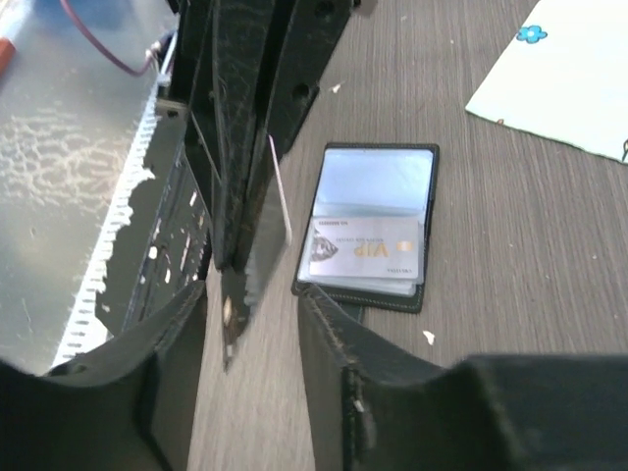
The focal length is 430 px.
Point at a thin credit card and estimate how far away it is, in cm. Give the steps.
Location: (365, 247)
Opposite edges: (310, 248), (420, 248)
Apparent span = 420 - 310 = 110 px
Real span ~ 8.8 cm
Depth = focal length * real span / apparent span = 430 * 8.8 / 110 = 34.4 cm
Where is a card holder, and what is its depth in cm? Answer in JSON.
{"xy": [356, 296], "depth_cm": 33.6}
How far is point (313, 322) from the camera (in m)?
0.110
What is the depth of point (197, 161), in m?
0.218
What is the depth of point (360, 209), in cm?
36.7
